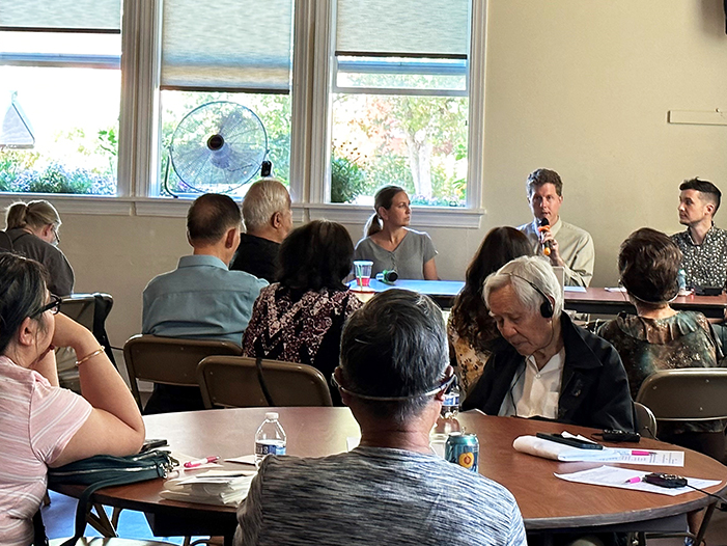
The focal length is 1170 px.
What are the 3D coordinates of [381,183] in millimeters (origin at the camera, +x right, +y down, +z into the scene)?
(117, -588, 7650)

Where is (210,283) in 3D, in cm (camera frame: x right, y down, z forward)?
(-57, 4, 442)

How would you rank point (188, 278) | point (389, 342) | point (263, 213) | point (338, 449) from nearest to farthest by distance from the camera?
point (389, 342), point (338, 449), point (188, 278), point (263, 213)

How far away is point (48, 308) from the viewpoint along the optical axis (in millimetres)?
2428

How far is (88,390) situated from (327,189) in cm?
517

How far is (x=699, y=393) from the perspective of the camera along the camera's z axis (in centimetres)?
374

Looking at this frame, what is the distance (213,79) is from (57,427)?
18.4 feet

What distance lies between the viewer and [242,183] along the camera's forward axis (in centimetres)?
772

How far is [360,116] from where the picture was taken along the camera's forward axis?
764 cm

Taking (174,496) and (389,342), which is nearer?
(389,342)

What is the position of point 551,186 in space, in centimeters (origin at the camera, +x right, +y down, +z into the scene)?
(111, -51, 685)

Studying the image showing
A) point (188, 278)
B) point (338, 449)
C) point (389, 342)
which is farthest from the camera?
point (188, 278)

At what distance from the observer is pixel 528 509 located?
221 centimetres

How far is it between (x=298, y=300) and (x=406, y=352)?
230 centimetres

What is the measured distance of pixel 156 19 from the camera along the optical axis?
25.3ft

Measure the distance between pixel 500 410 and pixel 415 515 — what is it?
170 centimetres

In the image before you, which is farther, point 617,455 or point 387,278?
point 387,278

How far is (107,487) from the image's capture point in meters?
2.36

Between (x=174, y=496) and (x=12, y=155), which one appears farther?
(x=12, y=155)

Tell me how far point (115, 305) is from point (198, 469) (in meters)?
5.42

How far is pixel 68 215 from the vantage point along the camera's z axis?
7851 mm

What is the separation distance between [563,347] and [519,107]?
4409 mm

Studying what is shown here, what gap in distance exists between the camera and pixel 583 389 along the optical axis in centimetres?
309
